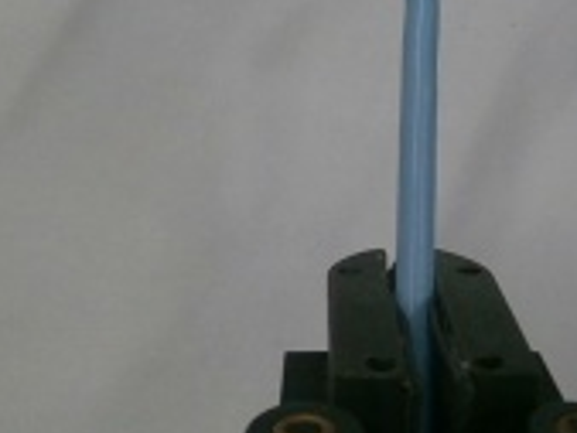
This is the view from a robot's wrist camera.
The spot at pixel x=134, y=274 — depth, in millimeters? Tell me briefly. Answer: Its depth is about 139 mm.
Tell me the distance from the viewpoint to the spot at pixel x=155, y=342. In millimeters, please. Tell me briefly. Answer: About 135 mm.
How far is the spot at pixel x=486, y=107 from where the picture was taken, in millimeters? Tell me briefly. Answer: 143 mm from the camera.
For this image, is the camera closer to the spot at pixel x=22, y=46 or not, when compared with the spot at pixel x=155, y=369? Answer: No
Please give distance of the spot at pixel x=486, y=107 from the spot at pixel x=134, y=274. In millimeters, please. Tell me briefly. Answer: It's about 74 mm.
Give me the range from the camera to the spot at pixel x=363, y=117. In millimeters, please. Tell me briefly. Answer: 145 mm or so.
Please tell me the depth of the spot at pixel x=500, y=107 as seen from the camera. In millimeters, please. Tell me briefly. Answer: Looks like 143 mm.
